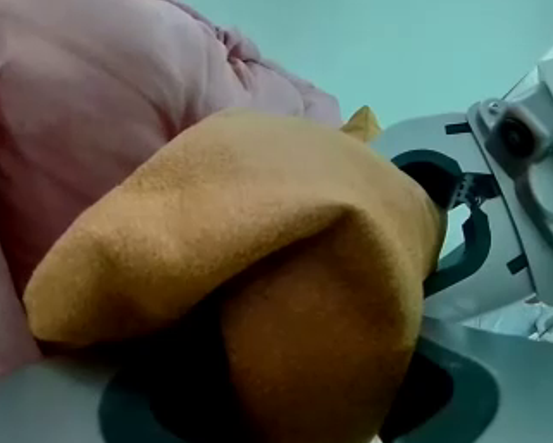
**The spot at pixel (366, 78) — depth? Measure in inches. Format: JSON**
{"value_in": 28.7}

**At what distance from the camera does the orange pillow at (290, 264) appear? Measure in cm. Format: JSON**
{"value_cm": 7.0}

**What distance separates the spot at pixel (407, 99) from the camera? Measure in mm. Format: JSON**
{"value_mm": 900}

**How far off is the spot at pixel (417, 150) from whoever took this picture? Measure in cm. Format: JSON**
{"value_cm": 12.3}

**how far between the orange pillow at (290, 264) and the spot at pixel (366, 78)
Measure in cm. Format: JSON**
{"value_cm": 85.8}

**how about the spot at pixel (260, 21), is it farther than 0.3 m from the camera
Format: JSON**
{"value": true}

